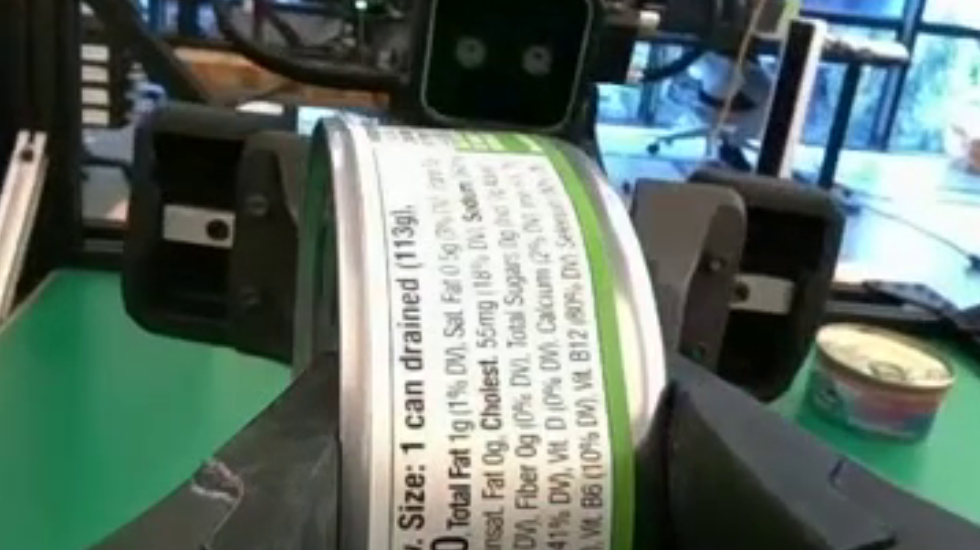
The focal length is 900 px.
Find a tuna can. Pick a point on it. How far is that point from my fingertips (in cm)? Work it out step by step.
Where the fingertips would meet: pixel (515, 394), depth ≈ 10.9 cm
Tuna can: pixel (477, 305), depth ≈ 9.2 cm
Ahead = object depth − fingertip depth = 9.2 − 10.9 = -1.7 cm
Right of the fingertips ≈ -0.6 cm
Down from the fingertips ≈ -1.2 cm
Straight-line distance = √(ahead² + right² + down²) = √((-1.7)² + (-0.6)² + (-1.2)²) = 2.2 cm
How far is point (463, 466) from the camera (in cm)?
8.5
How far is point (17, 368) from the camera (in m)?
0.53
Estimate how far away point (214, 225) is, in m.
0.24
